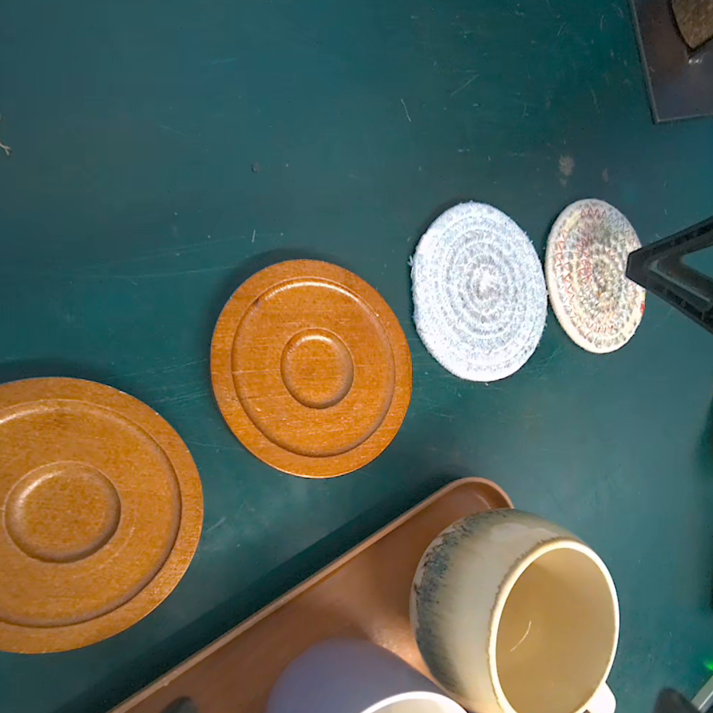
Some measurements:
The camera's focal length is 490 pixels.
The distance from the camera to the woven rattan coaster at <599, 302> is 36.3 cm.
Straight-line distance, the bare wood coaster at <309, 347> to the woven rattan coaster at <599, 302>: 22.2 cm.
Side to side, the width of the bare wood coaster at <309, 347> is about 10.7 cm.
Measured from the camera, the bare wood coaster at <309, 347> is 26.0 cm away.
